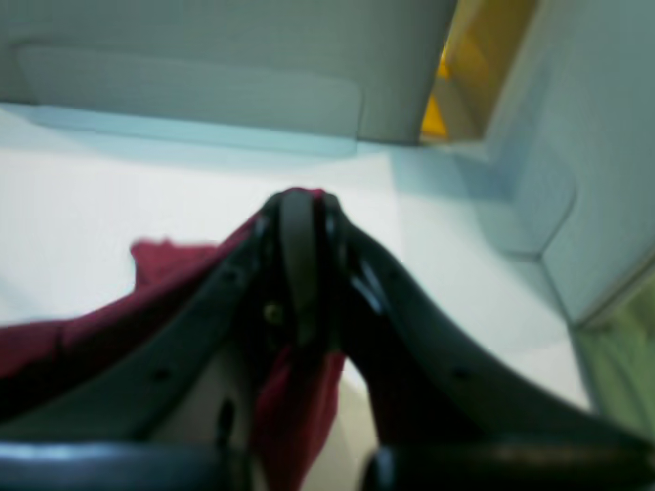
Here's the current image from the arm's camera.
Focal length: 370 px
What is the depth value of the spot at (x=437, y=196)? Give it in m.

0.555 m.

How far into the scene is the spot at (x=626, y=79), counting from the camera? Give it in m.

0.359 m.

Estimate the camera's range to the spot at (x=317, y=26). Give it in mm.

505 mm.

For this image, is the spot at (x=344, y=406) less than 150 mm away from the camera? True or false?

False.

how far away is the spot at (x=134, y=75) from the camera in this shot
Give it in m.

0.570 m.

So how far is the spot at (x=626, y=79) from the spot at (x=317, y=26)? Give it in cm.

35.9 cm.

